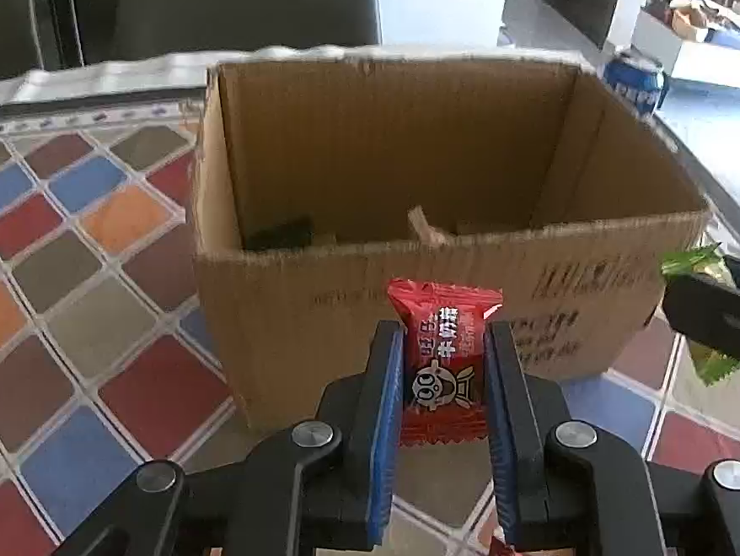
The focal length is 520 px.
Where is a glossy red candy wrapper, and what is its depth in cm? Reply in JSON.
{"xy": [445, 362], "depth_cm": 11.6}
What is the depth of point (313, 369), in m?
0.222
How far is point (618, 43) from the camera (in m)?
2.689
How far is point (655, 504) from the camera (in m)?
0.062
